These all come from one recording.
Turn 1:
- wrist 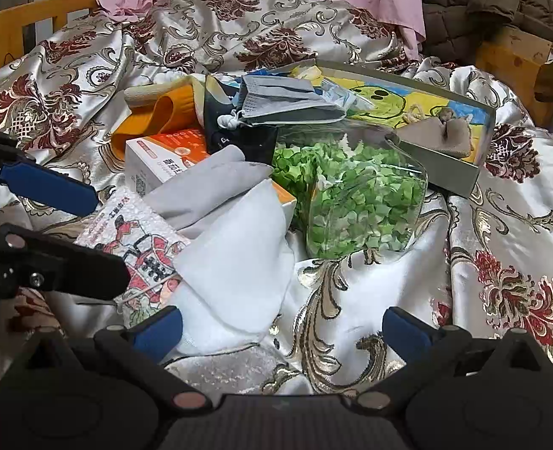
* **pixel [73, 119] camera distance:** 301 mm
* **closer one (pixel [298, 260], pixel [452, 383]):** pixel [452, 383]
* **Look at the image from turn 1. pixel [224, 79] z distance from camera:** 508 mm
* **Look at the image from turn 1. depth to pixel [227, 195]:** 189 mm
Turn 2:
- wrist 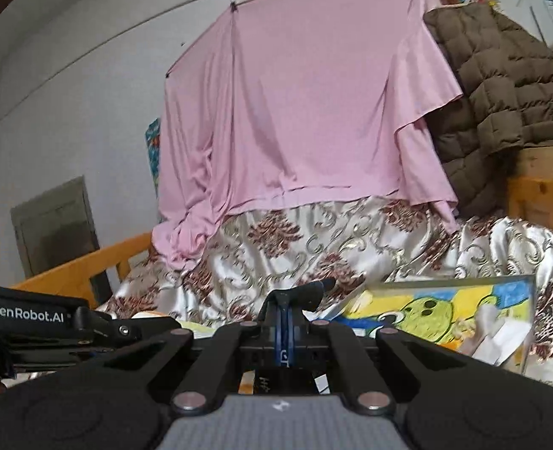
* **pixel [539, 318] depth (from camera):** 313 mm
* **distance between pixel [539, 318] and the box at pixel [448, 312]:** 161 mm
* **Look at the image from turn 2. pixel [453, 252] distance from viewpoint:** 692 mm
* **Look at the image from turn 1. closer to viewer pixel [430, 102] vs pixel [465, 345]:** pixel [465, 345]
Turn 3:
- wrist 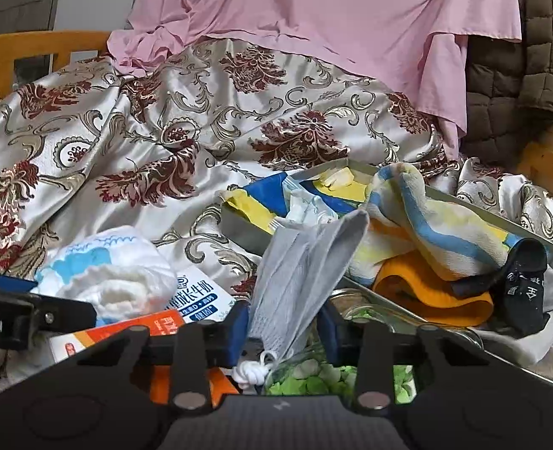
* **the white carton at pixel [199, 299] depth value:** 206 mm
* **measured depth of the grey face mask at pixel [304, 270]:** 139 mm
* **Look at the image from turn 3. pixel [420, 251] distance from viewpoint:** 215 mm
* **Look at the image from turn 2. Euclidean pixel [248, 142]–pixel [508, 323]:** 1125 mm
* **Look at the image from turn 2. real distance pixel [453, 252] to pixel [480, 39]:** 589 mm
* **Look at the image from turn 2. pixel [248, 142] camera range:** 1232 mm
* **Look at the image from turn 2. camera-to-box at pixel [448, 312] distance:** 445 mm
